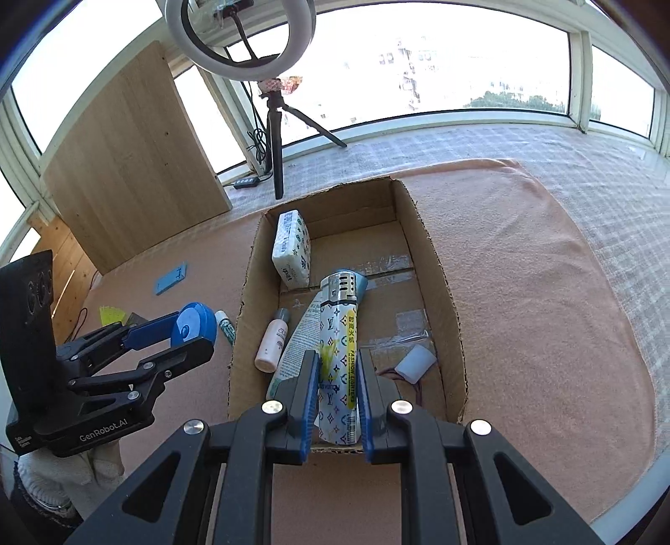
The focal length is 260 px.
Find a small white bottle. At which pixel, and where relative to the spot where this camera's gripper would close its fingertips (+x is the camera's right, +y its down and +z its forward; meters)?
(272, 340), offset (-0.059, 0.008, 0.100)

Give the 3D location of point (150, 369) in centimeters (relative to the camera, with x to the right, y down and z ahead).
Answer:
(-10.7, 4.5, 11.5)

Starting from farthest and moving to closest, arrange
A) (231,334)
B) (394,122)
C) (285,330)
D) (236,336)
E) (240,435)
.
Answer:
(394,122) > (231,334) > (285,330) > (236,336) > (240,435)

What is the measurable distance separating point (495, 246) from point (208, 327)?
29.9 centimetres

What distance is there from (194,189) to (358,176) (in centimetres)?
32.2

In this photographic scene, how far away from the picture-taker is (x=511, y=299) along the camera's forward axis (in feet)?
0.715

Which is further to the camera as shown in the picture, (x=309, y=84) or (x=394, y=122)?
(x=394, y=122)

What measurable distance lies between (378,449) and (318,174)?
46.9cm

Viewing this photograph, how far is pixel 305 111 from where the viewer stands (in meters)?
0.474

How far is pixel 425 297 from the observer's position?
237mm

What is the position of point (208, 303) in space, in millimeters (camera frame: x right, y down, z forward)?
(-180, 17, 334)

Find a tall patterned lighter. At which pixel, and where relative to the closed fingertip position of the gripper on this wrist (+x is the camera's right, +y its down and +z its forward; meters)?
(337, 356), offset (0.000, -0.007, -0.016)

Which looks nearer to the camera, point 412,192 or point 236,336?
point 236,336

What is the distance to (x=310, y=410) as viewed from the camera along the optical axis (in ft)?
0.267

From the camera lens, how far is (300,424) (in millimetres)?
73

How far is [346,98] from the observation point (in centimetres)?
45.3

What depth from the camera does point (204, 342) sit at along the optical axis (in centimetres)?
15.4

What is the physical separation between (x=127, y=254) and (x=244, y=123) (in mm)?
460

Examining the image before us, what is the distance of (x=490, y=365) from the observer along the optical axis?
19.2 centimetres
